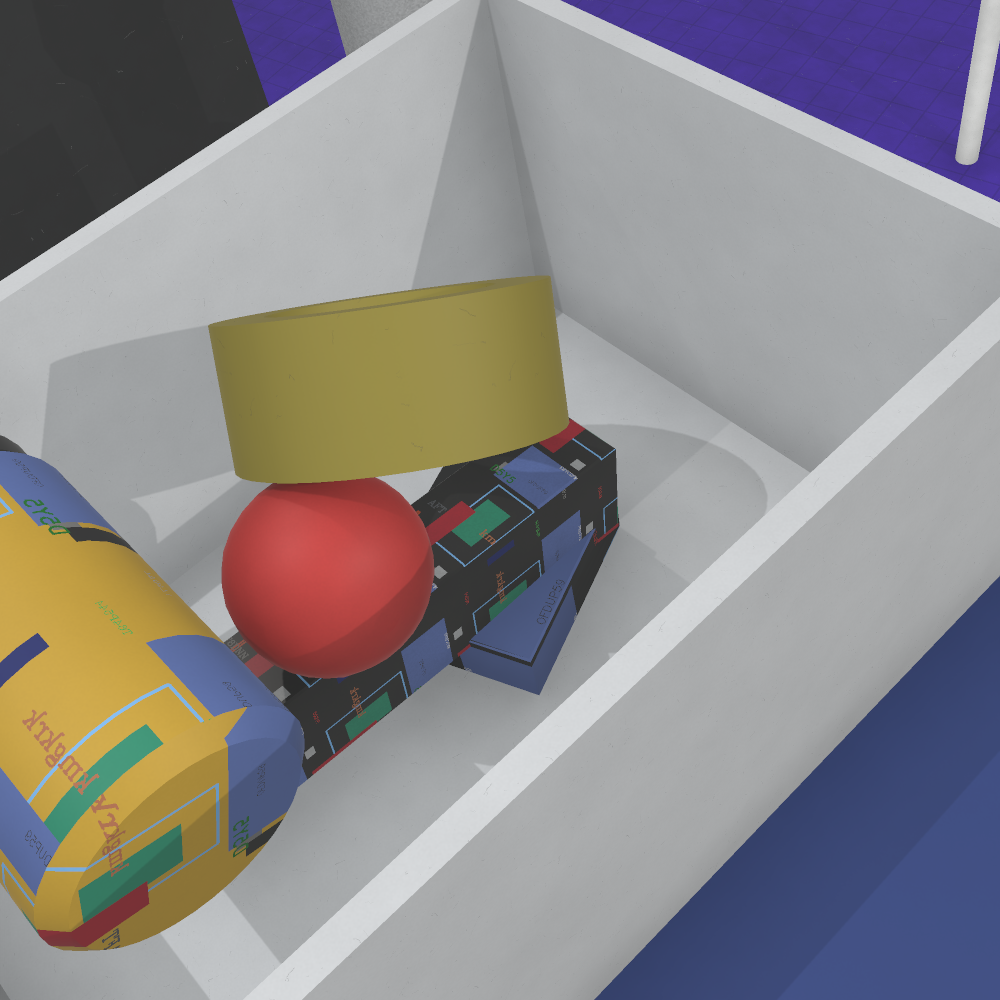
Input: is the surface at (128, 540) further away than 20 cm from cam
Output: Yes
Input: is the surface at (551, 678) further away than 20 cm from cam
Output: Yes
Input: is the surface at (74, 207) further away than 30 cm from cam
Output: Yes
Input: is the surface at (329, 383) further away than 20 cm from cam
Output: Yes
